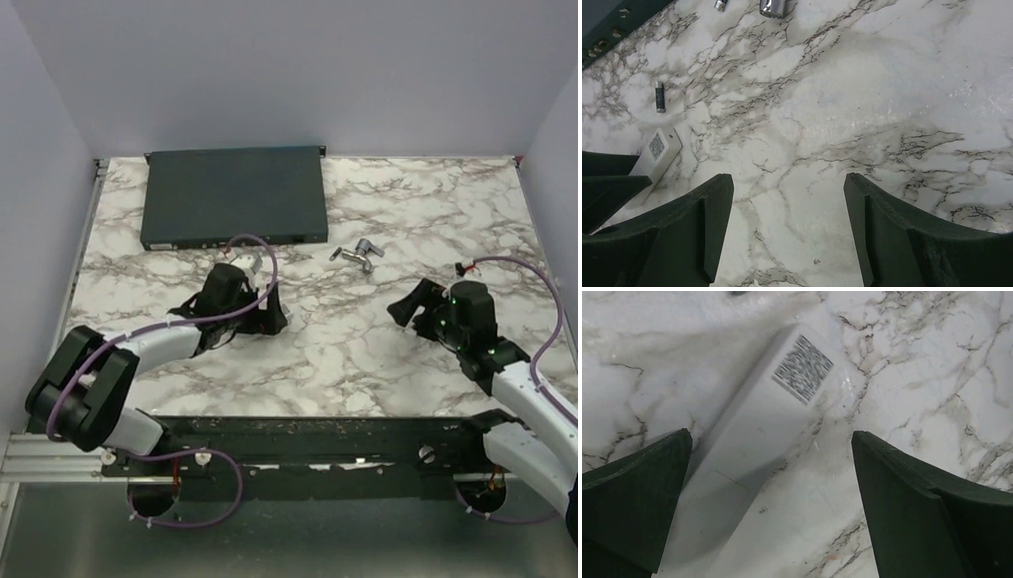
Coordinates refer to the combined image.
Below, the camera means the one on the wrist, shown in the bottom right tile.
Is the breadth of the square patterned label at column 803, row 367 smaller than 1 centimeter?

Nope

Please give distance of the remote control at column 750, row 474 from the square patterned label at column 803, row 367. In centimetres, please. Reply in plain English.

The segment joining the remote control at column 750, row 474 and the square patterned label at column 803, row 367 has a length of 6.2 centimeters.

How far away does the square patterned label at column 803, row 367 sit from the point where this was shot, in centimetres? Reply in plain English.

In this image, the depth of the square patterned label at column 803, row 367 is roughly 15.3 centimeters.

